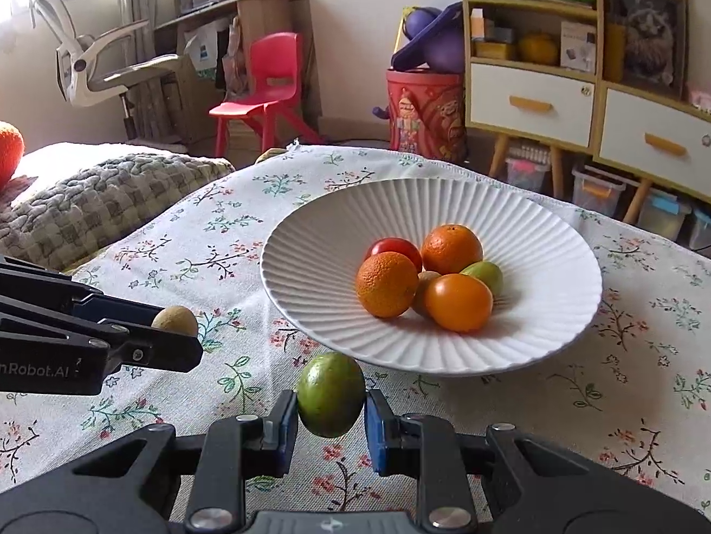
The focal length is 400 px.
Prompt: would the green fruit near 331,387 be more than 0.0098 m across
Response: Yes.

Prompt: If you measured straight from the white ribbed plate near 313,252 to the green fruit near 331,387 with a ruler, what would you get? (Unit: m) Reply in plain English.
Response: The distance separating the white ribbed plate near 313,252 and the green fruit near 331,387 is roughly 0.150 m.

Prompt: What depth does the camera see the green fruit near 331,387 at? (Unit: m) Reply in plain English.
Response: The camera's distance to the green fruit near 331,387 comes out to 0.129 m.

